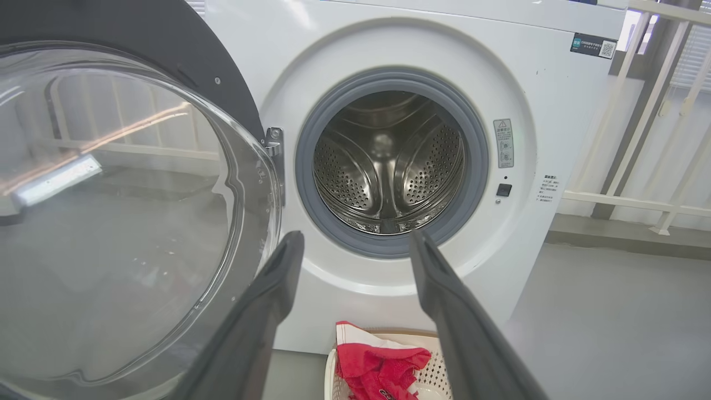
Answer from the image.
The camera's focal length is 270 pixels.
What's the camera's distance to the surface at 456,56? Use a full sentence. Relative to the camera, the surface at 456,56 sits at a depth of 38.5 cm.
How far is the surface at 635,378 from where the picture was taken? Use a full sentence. Seen from the camera, the surface at 635,378 lies at a depth of 62.5 cm.
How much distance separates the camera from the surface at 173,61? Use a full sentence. The distance from the camera to the surface at 173,61 is 23.7 cm.
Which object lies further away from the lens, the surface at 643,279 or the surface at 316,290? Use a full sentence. Out of the surface at 643,279 and the surface at 316,290, the one further from the camera is the surface at 643,279.
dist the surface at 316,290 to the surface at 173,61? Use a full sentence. A string stretched from the surface at 316,290 to the surface at 173,61 would measure 44.6 cm.
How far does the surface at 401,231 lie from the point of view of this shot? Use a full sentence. Seen from the camera, the surface at 401,231 lies at a depth of 52.3 cm.
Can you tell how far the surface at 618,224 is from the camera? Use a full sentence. The depth of the surface at 618,224 is 140.2 cm.
